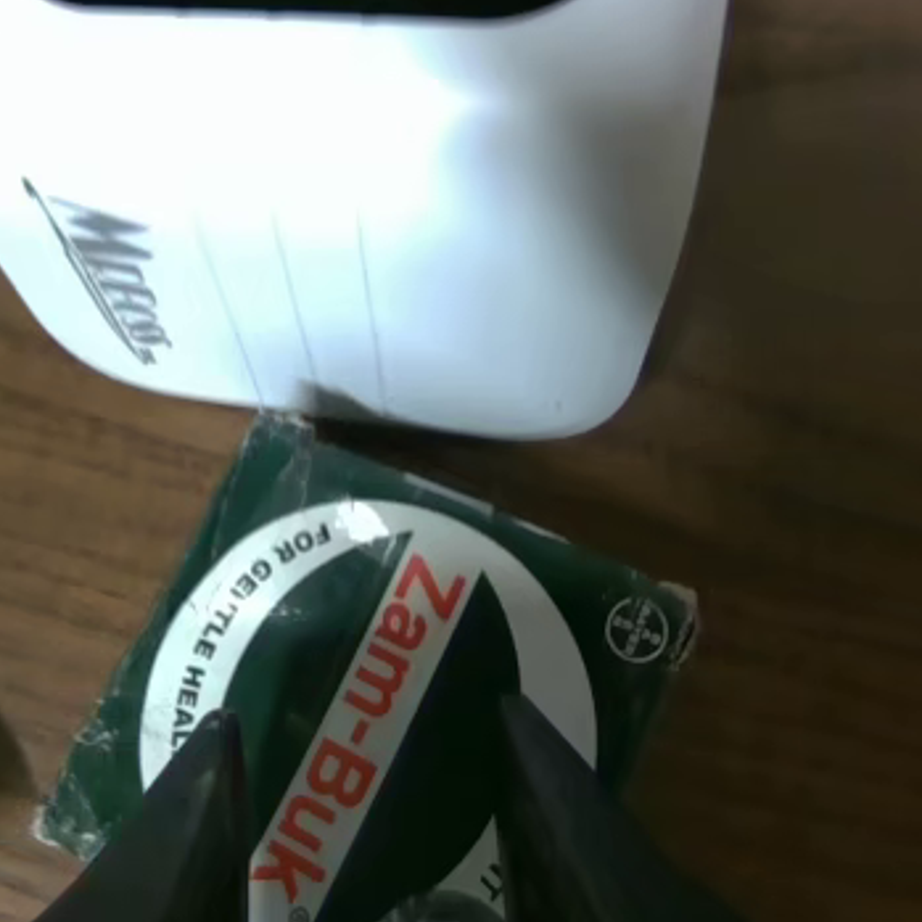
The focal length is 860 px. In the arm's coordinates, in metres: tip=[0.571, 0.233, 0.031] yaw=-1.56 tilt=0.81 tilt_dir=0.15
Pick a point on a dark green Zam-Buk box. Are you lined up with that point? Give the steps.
Dark green Zam-Buk box: at (368, 606)
Spot straight below the gripper: (357, 782)
Gap right in the image ≈ 0.002 m
Gap up in the image ≈ 0.022 m
Image right, in the arm's axes = (cos(yaw), sin(yaw)) = (cos(-1.56), sin(-1.56)) = (0.011, -1.000)
Image up, in the arm's axes = (-sin(yaw), cos(yaw)) = (1.000, 0.011)
Move = gap right × image right + gap up × image up = 0.002 × (0.011, -1.000) + 0.022 × (1.000, 0.011) = (0.022, -0.002) m
New position = tip + move = (0.571, 0.233) + (0.022, -0.002) = (0.593, 0.231) m
Length of the move = √(0.022² + (-0.002)²) = 0.022 m
Lined up (within 0.02 m)? 0.022 ≥ 0.02, so no
